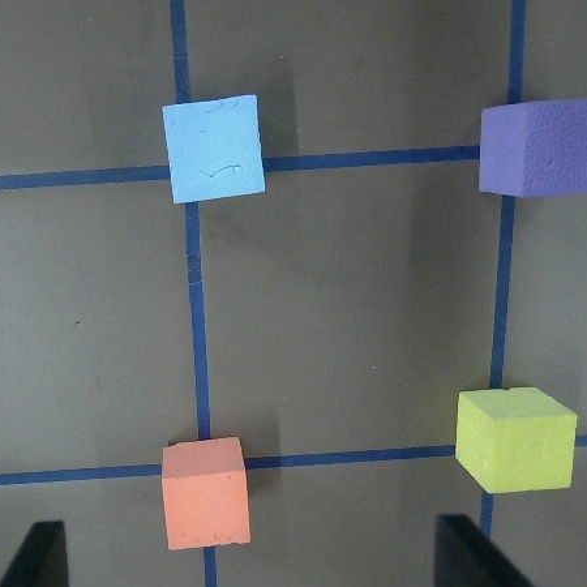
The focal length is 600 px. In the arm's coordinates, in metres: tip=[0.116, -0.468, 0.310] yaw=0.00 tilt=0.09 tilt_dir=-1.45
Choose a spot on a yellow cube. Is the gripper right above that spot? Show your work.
Yellow cube: pixel (515, 440)
Where the gripper would land: (214, 314)
Offset right in the picture ≈ 0.214 m
Offset up in the picture ≈ -0.085 m
Picture right, in the arm's axes = (cos(yaw), sin(yaw)) = (cos(0.00), sin(0.00)) = (1.000, 0.000)
Picture up, in the arm's axes = (-sin(yaw), cos(yaw)) = (0.000, 1.000)
Move = offset right · picture right + offset up · picture up = 0.214 · (1.000, 0.000) + (-0.085) · (0.000, 1.000) = (0.214, -0.085) m
New position = tip + move = (0.116, -0.468) + (0.214, -0.085) = (0.330, -0.553) m
Length of the move = √(0.214² + (-0.085)²) = 0.230 m
Lined up (within 0.02 m)? 0.230 ≥ 0.02, so no
